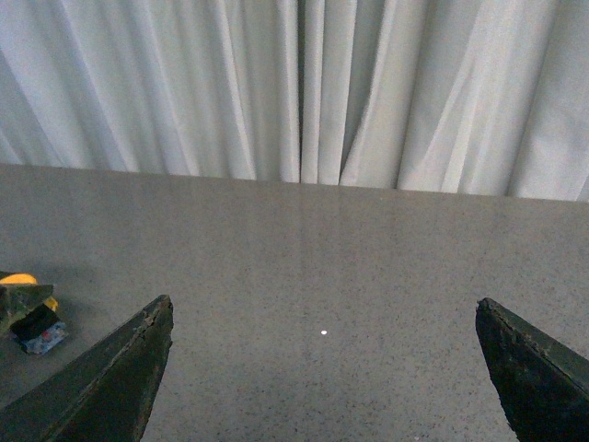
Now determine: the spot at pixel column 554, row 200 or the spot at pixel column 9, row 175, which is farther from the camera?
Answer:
the spot at pixel column 9, row 175
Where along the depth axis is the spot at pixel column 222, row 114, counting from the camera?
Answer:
64.5cm
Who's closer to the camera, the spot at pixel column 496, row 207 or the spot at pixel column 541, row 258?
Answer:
the spot at pixel column 541, row 258
